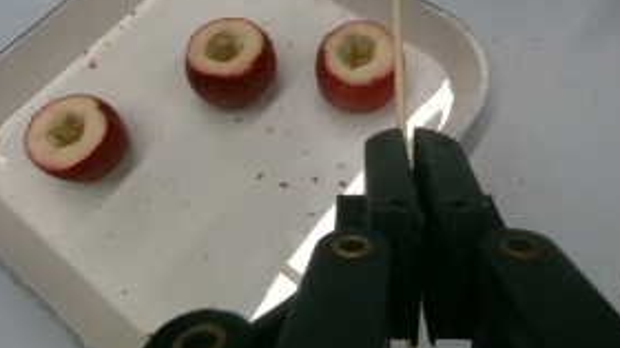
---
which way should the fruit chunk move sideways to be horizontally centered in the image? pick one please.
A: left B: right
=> B: right
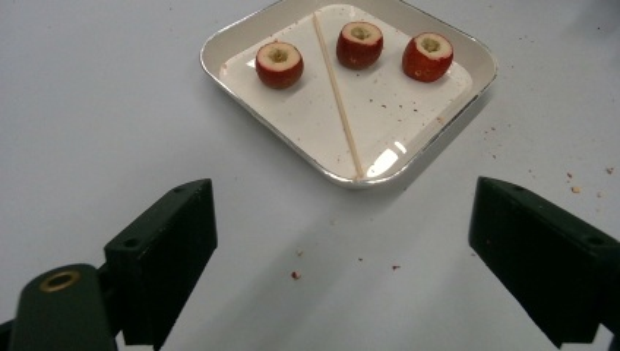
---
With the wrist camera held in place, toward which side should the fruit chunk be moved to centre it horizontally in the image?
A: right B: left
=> B: left
